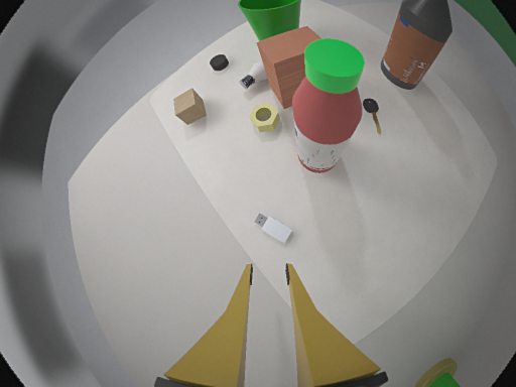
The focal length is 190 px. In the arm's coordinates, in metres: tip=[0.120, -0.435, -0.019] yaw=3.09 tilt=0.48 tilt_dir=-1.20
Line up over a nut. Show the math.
Nut: pixel (263, 111)
Where the gripper would land: (280, 251)
Gap right in the picture ~ -0.018 m
Gap up in the picture ~ 0.172 m
Picture right, in the arm's axes = (cos(yaw), sin(yaw)) = (cos(3.09), sin(3.09)) = (-0.999, 0.052)
Picture up, in the arm's axes = (-sin(yaw), cos(yaw)) = (-0.052, -0.999)
Move = gap right * picture right + gap up * picture up = -0.018 * (-0.999, 0.052) + 0.172 * (-0.052, -0.999) = (0.009, -0.173) m
New position = tip + move = (0.120, -0.435) + (0.009, -0.173) = (0.129, -0.608) m
Length of the move = sqrt(0.009**2 + (-0.173)**2) = 0.173 m
Lined up to begin with (within 0.02 m)? 0.173 >= 0.02, so no
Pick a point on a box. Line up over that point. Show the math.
Box: pixel (286, 61)
Where the gripper would land: (280, 251)
Gap right in the picture ~ 0.021 m
Gap up in the picture ~ 0.182 m
Picture right, in the arm's axes = (cos(yaw), sin(yaw)) = (cos(3.09), sin(3.09)) = (-0.999, 0.052)
Picture up, in the arm's axes = (-sin(yaw), cos(yaw)) = (-0.052, -0.999)
Move = gap right * picture right + gap up * picture up = 0.021 * (-0.999, 0.052) + 0.182 * (-0.052, -0.999) = (-0.030, -0.181) m
New position = tip + move = (0.120, -0.435) + (-0.030, -0.181) = (0.090, -0.616) m
Length of the move = sqrt((-0.030)**2 + (-0.181)**2) = 0.183 m
Lined up to begin with (within 0.02 m)? 0.183 >= 0.02, so no
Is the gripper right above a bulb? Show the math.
Bulb: pixel (254, 76)
Where the gripper would land: (280, 251)
Gap right in the picture ~ -0.028 m
Gap up in the picture ~ 0.227 m
Picture right, in the arm's axes = (cos(yaw), sin(yaw)) = (cos(3.09), sin(3.09)) = (-0.999, 0.052)
Picture up, in the arm's axes = (-sin(yaw), cos(yaw)) = (-0.052, -0.999)
Move = gap right * picture right + gap up * picture up = -0.028 * (-0.999, 0.052) + 0.227 * (-0.052, -0.999) = (0.016, -0.228) m
New position = tip + move = (0.120, -0.435) + (0.016, -0.228) = (0.136, -0.663) m
Length of the move = sqrt(0.016**2 + (-0.228)**2) = 0.229 m
Lined up (within 0.02 m)? 0.229 >= 0.02, so no
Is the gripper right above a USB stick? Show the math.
USB stick: pixel (273, 227)
Where the gripper would land: (280, 251)
Gap right in the picture ~ -0.006 m
Gap up in the picture ~ 0.028 m
Picture right, in the arm's axes = (cos(yaw), sin(yaw)) = (cos(3.09), sin(3.09)) = (-0.999, 0.052)
Picture up, in the arm's axes = (-sin(yaw), cos(yaw)) = (-0.052, -0.999)
Move = gap right * picture right + gap up * picture up = -0.006 * (-0.999, 0.052) + 0.028 * (-0.052, -0.999) = (0.005, -0.028) m
New position = tip + move = (0.120, -0.435) + (0.005, -0.028) = (0.125, -0.463) m
Length of the move = sqrt(0.005**2 + (-0.028)**2) = 0.028 m
Lined up (within 0.02 m)? 0.028 >= 0.02, so no
